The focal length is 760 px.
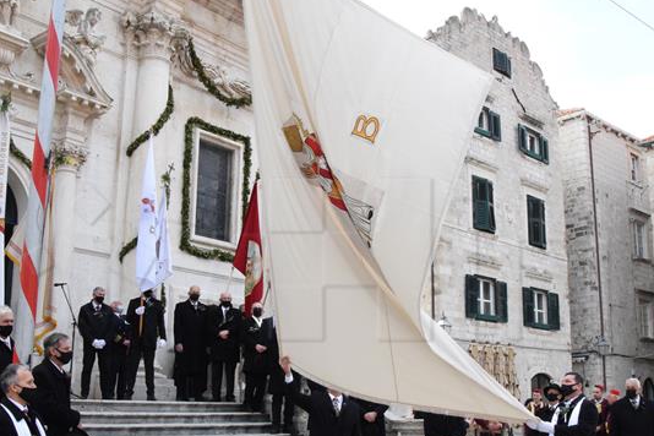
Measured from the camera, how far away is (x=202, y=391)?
520 inches

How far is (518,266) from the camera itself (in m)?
26.9

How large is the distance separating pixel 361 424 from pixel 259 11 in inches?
260

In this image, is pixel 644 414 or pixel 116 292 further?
pixel 116 292

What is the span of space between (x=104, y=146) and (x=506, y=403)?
1181 centimetres

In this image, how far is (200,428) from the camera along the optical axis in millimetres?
10786

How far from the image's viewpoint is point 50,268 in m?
10.9

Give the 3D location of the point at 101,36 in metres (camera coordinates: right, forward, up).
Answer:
(-4.12, 14.47, 3.31)

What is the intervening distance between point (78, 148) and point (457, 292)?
13.7 m

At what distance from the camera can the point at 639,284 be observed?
1289 inches

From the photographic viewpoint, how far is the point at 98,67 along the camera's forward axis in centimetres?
1460

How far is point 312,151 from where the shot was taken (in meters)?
4.67

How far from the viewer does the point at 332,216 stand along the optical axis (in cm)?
452

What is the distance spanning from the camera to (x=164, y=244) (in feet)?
41.3

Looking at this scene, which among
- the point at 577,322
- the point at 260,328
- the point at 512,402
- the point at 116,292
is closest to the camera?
the point at 512,402

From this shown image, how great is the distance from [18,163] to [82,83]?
1832 millimetres

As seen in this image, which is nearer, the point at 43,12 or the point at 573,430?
the point at 573,430

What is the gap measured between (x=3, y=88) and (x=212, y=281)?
16.8ft

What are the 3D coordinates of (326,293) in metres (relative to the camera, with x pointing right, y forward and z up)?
(0.00, 4.34, -0.43)

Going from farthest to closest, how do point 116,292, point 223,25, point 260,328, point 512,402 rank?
point 223,25, point 116,292, point 260,328, point 512,402

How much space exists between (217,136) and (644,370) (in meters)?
23.5

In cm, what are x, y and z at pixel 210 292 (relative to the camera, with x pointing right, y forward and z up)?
(-231, 1524, -147)
